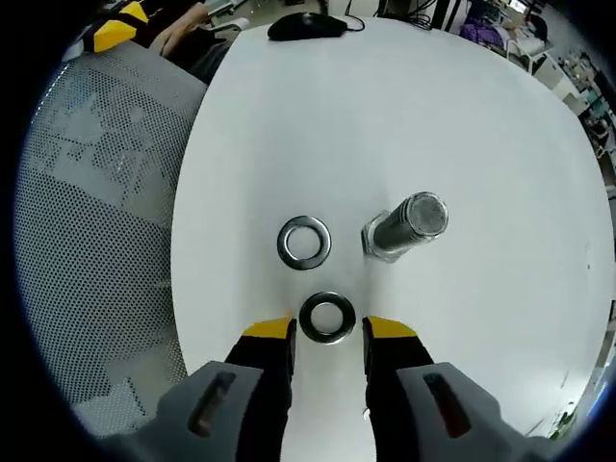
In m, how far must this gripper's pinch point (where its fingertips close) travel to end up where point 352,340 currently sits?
0.022

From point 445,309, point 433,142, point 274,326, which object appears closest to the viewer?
point 274,326

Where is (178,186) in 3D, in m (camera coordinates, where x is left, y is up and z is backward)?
(0.132, 0.040, -0.152)

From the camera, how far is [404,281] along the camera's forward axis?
0.412 ft

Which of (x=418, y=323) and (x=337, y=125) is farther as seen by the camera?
(x=337, y=125)

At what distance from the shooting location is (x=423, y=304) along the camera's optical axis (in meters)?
0.122

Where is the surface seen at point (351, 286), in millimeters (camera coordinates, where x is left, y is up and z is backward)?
(-20, -37, -128)

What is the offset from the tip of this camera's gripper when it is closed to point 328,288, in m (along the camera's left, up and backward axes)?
(0.006, 0.017, -0.001)

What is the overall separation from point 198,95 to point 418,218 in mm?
274

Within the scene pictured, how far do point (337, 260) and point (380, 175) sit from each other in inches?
2.69

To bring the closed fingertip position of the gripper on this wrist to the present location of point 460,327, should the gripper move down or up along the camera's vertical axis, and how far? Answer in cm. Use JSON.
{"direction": "down", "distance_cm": 2.0}

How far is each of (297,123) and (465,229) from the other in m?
0.160

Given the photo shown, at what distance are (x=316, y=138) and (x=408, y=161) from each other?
7.5 centimetres

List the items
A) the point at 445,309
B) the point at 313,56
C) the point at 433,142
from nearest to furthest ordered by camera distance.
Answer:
the point at 445,309 → the point at 433,142 → the point at 313,56

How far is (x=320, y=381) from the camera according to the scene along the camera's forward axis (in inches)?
4.56

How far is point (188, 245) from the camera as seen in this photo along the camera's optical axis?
0.460ft

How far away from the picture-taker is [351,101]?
0.156m

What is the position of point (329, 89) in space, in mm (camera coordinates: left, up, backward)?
(-8, 134, -160)

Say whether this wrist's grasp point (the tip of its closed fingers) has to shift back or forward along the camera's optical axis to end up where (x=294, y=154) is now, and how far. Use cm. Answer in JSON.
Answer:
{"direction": "forward", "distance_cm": 2.0}

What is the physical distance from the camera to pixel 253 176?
14.7 cm

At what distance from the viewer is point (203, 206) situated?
146 mm

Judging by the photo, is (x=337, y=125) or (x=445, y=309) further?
(x=337, y=125)

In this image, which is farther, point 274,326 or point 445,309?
point 445,309

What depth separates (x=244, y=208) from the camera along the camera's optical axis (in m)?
0.142

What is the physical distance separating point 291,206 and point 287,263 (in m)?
0.039

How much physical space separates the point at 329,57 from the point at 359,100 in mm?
89

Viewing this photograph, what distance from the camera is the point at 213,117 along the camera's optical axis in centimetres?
16.5
